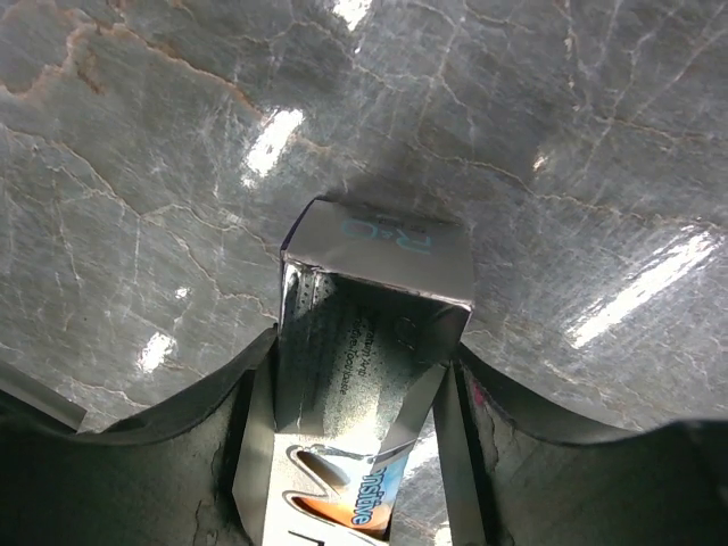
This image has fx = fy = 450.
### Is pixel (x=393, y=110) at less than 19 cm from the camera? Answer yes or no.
Yes

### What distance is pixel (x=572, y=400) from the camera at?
Depth: 16.0 cm.

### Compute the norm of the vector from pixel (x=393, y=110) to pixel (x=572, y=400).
About 11.9 cm, straight-line.

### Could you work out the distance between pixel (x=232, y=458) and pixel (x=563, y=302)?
~11.0 cm

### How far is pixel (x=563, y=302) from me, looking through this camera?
Around 14.1 cm.

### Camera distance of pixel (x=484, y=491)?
About 8.0 cm from the camera.

